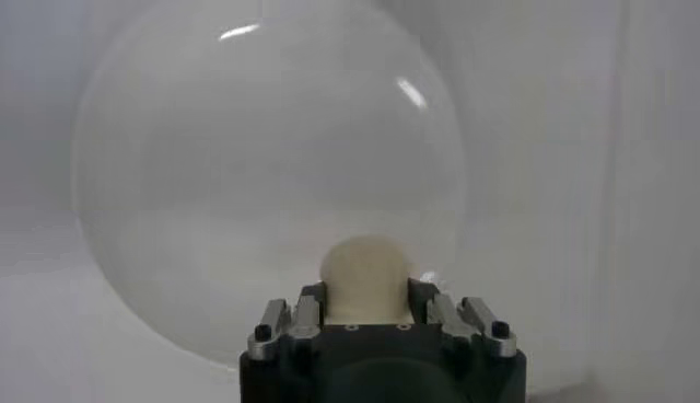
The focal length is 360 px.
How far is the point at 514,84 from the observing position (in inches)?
14.24

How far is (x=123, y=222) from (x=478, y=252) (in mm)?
320

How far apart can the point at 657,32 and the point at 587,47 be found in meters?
0.091

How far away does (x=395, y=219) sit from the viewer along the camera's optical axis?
33.6 centimetres

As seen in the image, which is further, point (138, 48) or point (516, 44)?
point (516, 44)

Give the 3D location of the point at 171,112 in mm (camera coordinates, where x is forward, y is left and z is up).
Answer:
(274, 139, 73)

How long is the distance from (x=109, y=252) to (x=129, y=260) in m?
0.014

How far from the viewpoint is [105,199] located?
0.262 metres

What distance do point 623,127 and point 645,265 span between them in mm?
169

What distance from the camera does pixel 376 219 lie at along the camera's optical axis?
33.1 cm

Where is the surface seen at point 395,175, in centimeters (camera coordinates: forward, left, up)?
(33.2, -3.9, 3.0)

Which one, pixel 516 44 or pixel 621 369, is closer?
pixel 516 44

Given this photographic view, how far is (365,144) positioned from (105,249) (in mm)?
222

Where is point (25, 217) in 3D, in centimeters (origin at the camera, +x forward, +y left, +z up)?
(26.0, 23.9, -0.7)

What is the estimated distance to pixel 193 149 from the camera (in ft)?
0.926

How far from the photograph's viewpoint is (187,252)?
0.952 feet

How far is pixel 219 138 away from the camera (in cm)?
28.7

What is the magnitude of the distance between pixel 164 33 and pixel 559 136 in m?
0.381

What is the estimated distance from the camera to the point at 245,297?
307 millimetres

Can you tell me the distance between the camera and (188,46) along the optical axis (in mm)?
268

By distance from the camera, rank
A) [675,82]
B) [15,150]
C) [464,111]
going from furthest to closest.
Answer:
[675,82] > [464,111] > [15,150]

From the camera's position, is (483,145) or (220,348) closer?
(220,348)

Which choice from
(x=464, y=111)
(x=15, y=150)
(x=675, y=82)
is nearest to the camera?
(x=15, y=150)
